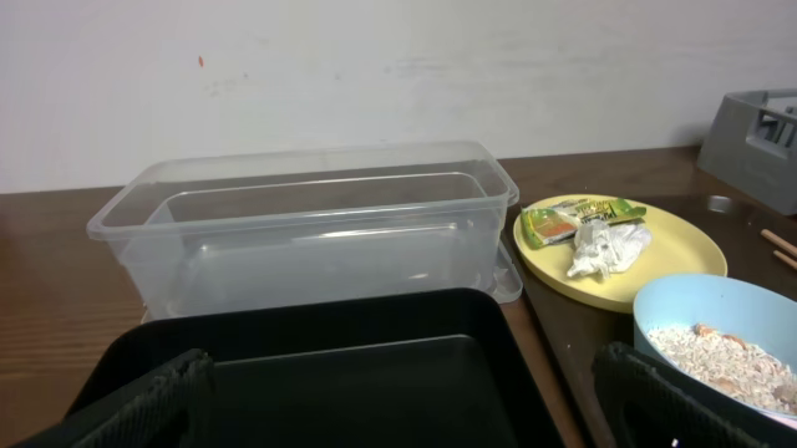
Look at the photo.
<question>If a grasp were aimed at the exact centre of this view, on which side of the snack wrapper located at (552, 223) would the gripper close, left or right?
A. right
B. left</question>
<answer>B</answer>
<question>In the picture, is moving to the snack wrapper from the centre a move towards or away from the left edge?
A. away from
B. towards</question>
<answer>A</answer>
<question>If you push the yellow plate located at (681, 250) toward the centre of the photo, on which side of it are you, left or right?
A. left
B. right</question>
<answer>B</answer>
